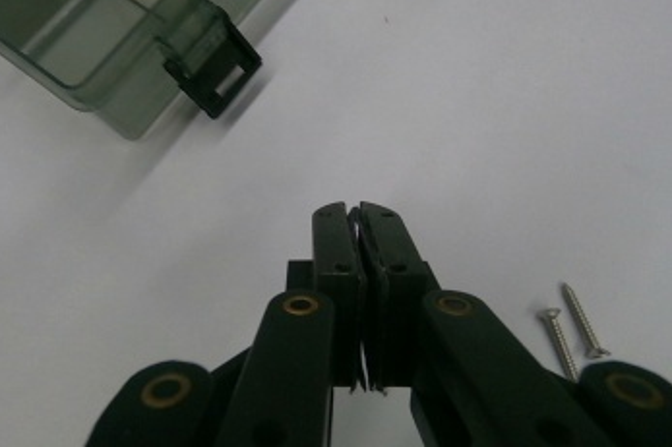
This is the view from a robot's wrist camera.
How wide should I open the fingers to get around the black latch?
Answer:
About 1.2 inches
